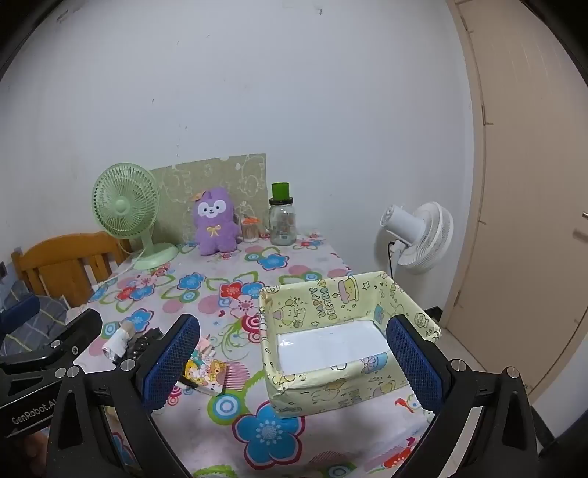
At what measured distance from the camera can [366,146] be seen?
29.78 inches

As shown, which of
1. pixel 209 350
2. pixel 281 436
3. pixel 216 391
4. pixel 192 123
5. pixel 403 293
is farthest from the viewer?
pixel 192 123

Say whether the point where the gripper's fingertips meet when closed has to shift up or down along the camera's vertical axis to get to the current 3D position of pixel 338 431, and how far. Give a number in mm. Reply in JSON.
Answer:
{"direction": "down", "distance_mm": 168}

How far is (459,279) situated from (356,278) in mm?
1127

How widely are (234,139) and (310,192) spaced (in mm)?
324

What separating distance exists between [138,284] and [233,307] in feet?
1.009

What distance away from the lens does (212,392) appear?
239 mm

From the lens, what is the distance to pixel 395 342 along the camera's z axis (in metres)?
0.096

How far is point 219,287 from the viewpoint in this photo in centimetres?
48.8

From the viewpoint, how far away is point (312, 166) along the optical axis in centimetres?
75.2

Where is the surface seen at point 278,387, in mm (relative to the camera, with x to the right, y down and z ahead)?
(-12, 115, 168)

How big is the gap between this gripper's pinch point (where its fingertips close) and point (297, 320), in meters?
0.209

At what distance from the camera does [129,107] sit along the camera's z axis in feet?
1.694

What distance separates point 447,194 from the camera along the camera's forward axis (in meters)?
0.903

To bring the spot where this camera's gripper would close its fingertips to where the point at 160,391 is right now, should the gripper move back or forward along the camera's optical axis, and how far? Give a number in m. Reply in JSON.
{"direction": "back", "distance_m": 0.068}

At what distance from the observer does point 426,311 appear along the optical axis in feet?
3.901

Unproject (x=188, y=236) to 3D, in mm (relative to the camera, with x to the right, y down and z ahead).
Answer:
(-374, -57, 759)

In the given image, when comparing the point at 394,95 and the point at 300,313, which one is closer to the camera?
the point at 300,313

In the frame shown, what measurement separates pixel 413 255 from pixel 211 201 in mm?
707

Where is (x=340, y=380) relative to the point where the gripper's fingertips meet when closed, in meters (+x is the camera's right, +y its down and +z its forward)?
(0.042, 0.079, 0.049)

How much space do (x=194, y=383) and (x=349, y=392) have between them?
0.604 ft

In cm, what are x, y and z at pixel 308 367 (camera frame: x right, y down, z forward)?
(2.2, 15.8, 28.2)

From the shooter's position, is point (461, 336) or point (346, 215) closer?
point (346, 215)

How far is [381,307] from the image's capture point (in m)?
0.325

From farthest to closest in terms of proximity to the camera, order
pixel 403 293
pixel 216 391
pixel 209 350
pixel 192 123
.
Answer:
pixel 192 123 > pixel 209 350 > pixel 403 293 > pixel 216 391

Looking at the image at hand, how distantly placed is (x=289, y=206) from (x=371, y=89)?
22.76 inches
